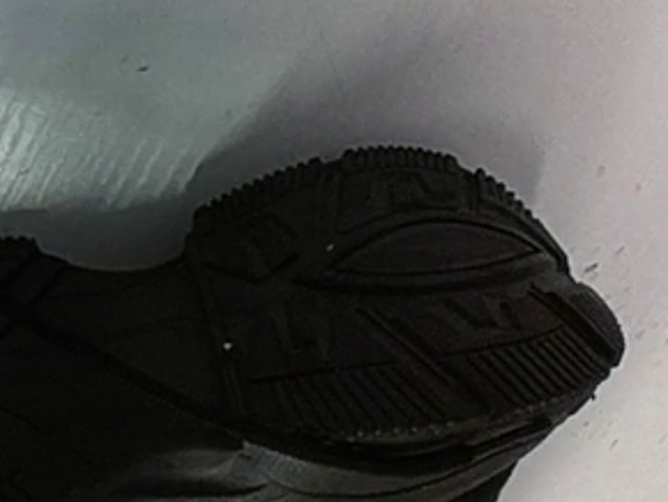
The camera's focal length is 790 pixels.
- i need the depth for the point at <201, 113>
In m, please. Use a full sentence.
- The depth of the point at <201, 113> is 0.207 m.
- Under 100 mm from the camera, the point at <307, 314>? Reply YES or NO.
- NO
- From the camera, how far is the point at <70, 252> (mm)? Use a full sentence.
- The distance between the lens and the point at <70, 252> is 212 mm.
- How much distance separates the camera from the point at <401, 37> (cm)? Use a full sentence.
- From the lens, the point at <401, 37> is about 21.6 cm away.
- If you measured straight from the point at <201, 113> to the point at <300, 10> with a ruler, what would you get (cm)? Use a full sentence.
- The point at <300, 10> lies at a distance from the point at <201, 113> of about 3.8 cm.
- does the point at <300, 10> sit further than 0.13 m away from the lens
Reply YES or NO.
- YES
